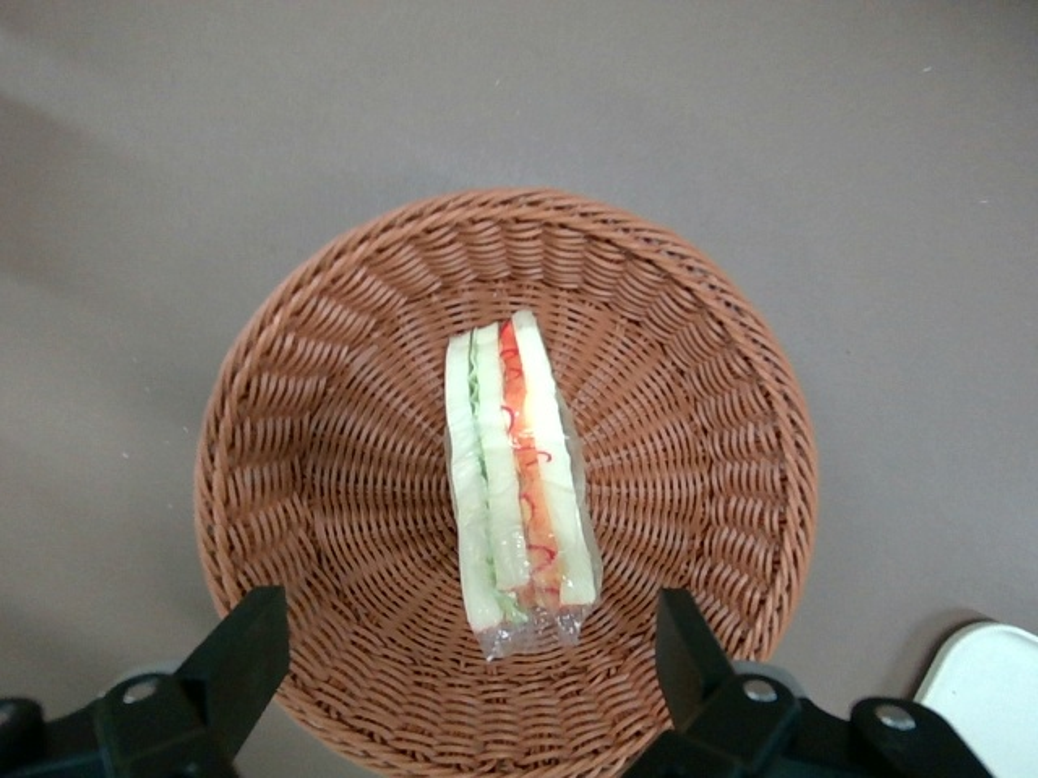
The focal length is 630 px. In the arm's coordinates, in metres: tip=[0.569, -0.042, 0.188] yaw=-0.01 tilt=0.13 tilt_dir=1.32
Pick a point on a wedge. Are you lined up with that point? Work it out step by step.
Wedge: pixel (510, 480)
Where the gripper would land: (484, 529)
Offset right in the picture ≈ 0.010 m
Offset up in the picture ≈ 0.015 m
Picture right, in the arm's axes = (cos(yaw), sin(yaw)) = (cos(-0.01), sin(-0.01)) = (1.000, -0.010)
Picture up, in the arm's axes = (-sin(yaw), cos(yaw)) = (0.010, 1.000)
Move = offset right · picture right + offset up · picture up = 0.010 · (1.000, -0.010) + 0.015 · (0.010, 1.000) = (0.010, 0.015) m
New position = tip + move = (0.569, -0.042) + (0.010, 0.015) = (0.579, -0.027) m
Distance to move = √(0.010² + 0.015²) = 0.018 m
Lined up (within 0.02 m)? 0.018 < 0.02, so yes
